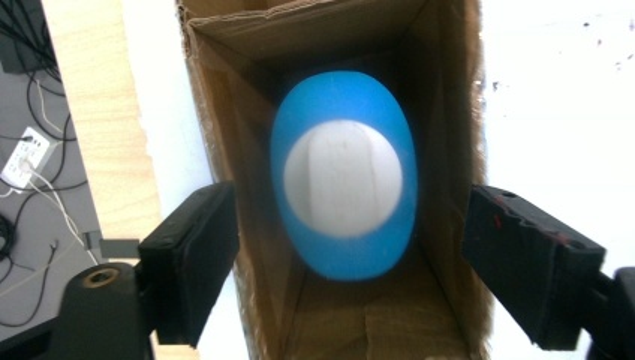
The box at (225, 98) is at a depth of 5 inches.
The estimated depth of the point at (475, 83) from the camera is 4 inches.
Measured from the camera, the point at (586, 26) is 9 inches away.
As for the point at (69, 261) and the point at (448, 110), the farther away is the point at (69, 261).
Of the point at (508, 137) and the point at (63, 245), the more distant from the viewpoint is the point at (63, 245).
